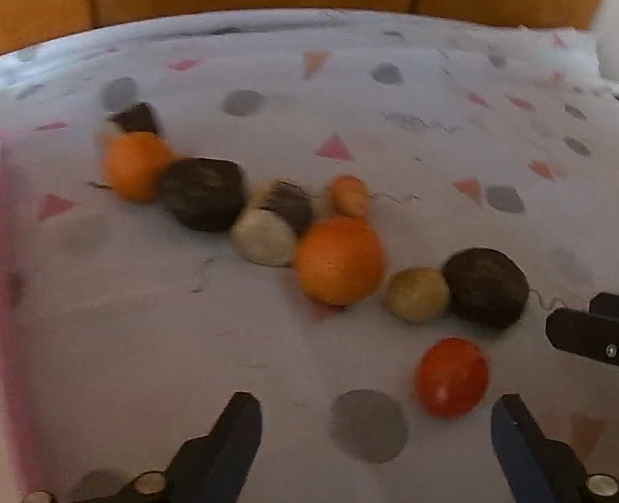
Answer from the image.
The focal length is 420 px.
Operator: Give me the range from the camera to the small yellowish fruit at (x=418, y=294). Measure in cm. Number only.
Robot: 17.1
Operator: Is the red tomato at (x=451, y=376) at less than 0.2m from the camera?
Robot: yes
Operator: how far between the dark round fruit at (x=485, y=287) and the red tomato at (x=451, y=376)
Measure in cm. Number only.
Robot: 5.4
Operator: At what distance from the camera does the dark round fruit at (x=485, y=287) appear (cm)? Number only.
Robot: 17.6
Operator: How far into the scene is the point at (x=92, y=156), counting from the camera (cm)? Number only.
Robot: 25.1
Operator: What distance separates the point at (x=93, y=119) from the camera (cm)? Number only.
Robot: 27.9
